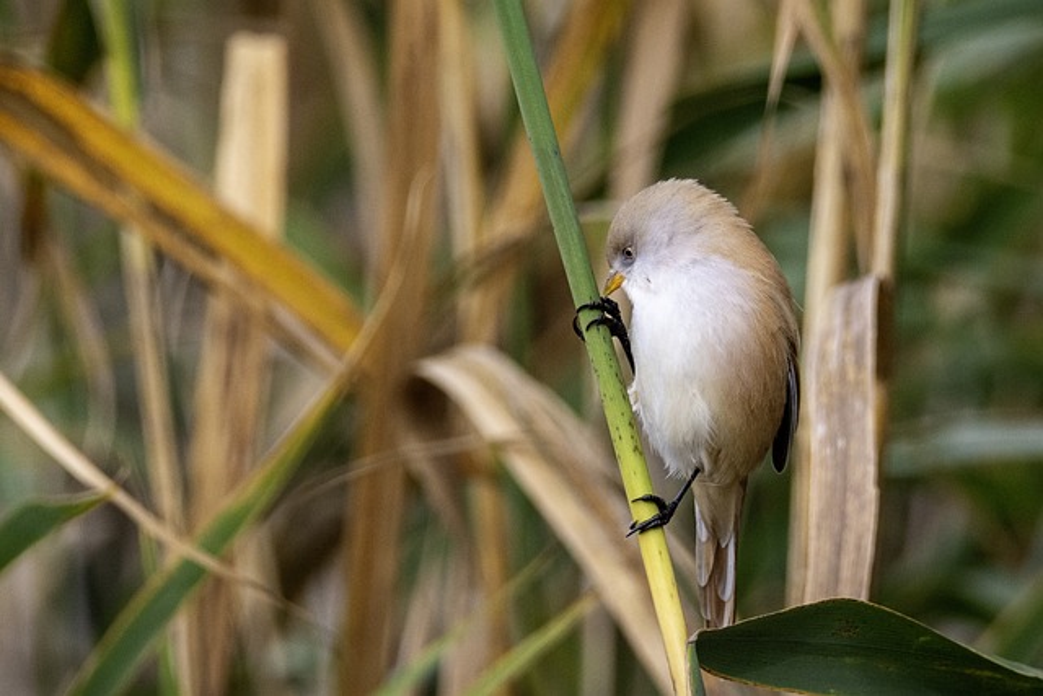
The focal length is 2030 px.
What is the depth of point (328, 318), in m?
0.621
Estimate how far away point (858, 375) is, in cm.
50.1
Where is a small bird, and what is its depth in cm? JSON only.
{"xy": [706, 359], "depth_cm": 52.4}
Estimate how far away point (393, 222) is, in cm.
62.7
